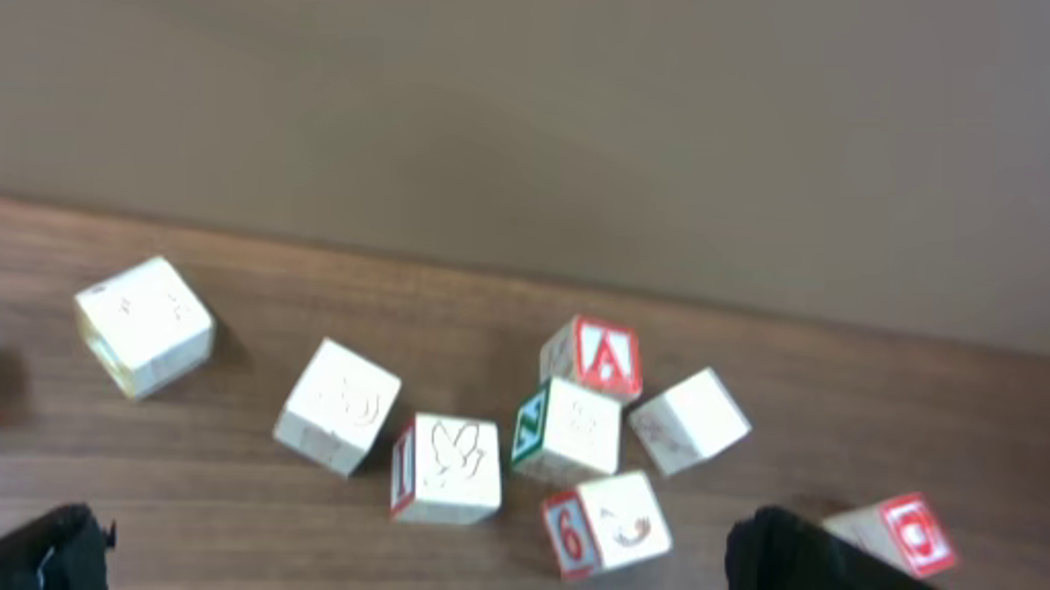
[request] depth from camera for the pale cube seen at 344,392
[reply] Roughly 0.22 m.
[request] How far should the jaws open to grab the pale cube seen at 344,392?
[reply] 0.03 m wide.
